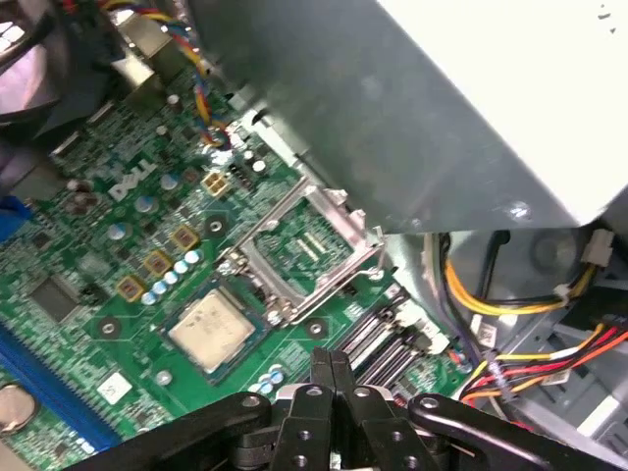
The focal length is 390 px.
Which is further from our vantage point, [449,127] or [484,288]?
[484,288]

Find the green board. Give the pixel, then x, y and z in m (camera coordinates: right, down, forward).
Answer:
[107, 222], at (-0.105, -0.011, 0.198)

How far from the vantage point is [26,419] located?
189 millimetres

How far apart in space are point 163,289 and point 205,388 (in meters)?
0.056

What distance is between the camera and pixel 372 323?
0.206 metres

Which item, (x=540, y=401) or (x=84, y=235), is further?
(x=540, y=401)

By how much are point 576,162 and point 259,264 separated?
6.11 inches

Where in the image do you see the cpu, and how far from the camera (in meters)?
(208,331), 0.197 meters

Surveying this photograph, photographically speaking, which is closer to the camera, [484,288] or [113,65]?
[113,65]

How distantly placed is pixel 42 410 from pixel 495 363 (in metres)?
0.225

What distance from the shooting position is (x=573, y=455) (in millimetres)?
83

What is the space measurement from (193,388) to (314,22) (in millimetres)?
181

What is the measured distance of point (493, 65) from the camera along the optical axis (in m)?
0.067

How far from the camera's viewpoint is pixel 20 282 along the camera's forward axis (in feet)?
0.635

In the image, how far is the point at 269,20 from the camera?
0.107m

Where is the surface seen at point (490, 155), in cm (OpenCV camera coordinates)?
(3.4, -1.7, 7.5)

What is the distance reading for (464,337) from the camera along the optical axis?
0.680 ft

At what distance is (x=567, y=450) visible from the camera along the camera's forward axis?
0.278 feet

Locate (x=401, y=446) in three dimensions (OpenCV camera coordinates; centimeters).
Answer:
(1.9, 4.3, 8.1)
